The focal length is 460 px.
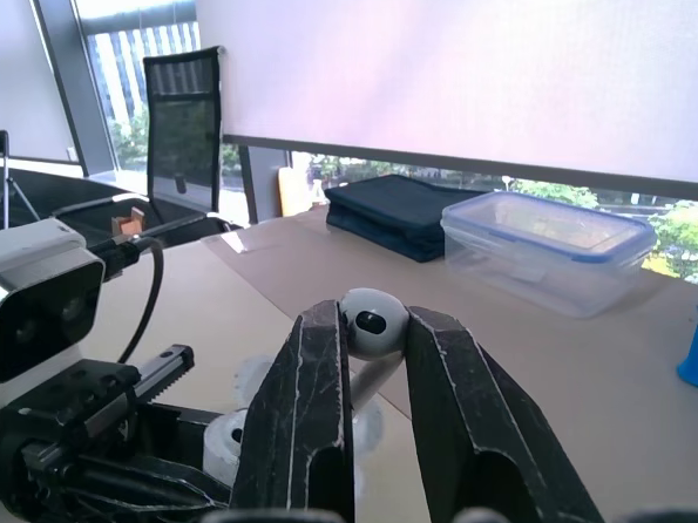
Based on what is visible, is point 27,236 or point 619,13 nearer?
point 27,236

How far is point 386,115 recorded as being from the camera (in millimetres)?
1016

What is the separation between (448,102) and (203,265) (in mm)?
582

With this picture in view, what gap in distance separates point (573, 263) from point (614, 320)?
8.1cm

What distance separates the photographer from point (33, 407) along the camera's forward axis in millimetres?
149

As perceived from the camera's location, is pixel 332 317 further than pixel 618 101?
No

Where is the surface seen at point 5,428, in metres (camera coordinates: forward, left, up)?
(0.150, 0.115, -0.056)

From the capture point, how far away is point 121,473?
0.459 ft

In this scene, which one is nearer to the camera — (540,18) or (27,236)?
(27,236)

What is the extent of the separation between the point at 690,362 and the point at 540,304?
14.9 cm

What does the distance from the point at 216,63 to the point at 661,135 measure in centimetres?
107.9

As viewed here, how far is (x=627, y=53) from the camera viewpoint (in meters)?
0.684

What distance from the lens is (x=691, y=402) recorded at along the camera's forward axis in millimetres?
354

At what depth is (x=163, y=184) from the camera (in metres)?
1.563

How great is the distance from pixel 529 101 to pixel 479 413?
858 mm

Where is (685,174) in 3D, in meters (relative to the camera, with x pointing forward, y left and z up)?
(0.669, -0.490, 0.127)

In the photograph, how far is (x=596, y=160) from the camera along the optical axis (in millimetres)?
754

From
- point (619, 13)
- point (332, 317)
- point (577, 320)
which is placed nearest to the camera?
point (332, 317)

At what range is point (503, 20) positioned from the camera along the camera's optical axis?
801mm

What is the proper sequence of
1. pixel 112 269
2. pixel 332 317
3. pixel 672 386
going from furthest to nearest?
pixel 672 386 > pixel 112 269 > pixel 332 317

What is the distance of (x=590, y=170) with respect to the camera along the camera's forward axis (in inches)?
30.18

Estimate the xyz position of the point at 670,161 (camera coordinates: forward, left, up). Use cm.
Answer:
(67.9, -47.5, 14.8)
